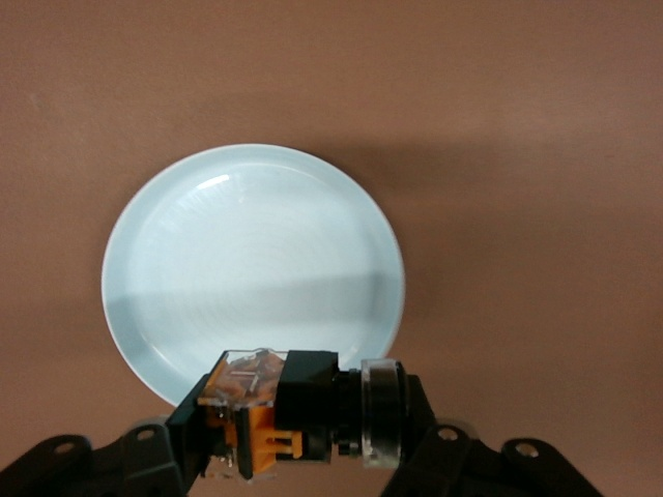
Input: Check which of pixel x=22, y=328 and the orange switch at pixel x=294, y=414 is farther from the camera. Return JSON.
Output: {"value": "pixel x=22, y=328"}
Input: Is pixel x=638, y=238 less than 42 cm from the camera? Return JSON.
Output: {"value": true}
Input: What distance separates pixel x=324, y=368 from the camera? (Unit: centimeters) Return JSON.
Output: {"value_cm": 13.3}
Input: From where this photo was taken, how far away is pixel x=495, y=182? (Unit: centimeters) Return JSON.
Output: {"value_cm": 27.1}
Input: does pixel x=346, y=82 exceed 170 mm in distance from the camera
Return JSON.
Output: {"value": true}
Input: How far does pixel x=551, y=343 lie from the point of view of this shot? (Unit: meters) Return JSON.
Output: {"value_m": 0.305}
